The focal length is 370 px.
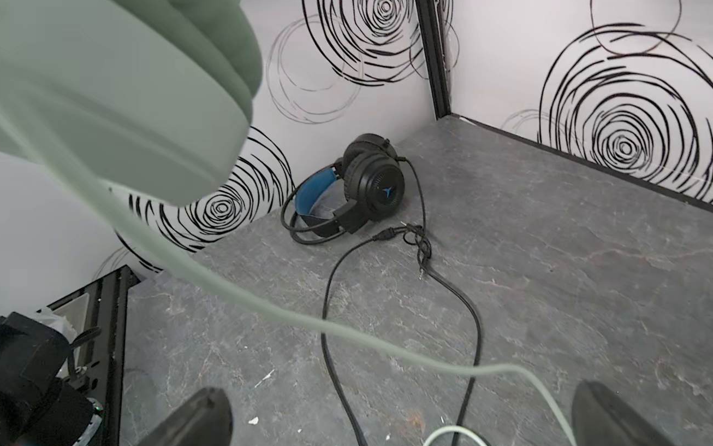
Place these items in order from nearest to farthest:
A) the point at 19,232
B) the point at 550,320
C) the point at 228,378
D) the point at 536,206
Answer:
the point at 550,320
the point at 228,378
the point at 536,206
the point at 19,232

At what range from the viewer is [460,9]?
2.342 feet

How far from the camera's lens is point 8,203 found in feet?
2.027

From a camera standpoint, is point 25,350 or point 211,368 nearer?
point 25,350

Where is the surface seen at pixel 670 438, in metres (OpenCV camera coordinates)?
(0.253, 0.161, 0.278)

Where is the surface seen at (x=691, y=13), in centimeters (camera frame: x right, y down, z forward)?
(40.3, -23.5, 37.8)

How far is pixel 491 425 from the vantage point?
1.090 ft

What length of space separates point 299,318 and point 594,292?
0.347 meters

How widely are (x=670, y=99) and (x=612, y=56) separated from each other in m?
0.099

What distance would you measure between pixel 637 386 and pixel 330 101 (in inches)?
26.17

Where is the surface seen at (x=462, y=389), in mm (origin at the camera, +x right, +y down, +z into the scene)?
(106, 153, 364)

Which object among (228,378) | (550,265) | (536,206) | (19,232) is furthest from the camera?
(19,232)

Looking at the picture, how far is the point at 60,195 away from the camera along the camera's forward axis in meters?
0.640

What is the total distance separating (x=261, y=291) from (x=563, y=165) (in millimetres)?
511

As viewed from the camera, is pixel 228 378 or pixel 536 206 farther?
pixel 536 206

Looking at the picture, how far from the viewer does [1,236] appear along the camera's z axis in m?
0.632

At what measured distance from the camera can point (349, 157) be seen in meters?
0.633

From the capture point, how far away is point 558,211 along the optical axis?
0.493m

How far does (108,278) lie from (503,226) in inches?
26.65

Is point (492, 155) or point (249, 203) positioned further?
point (249, 203)

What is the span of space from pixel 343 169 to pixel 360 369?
1.145 ft

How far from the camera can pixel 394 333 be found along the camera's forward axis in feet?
1.434

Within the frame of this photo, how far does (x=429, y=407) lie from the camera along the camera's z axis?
36.2 centimetres
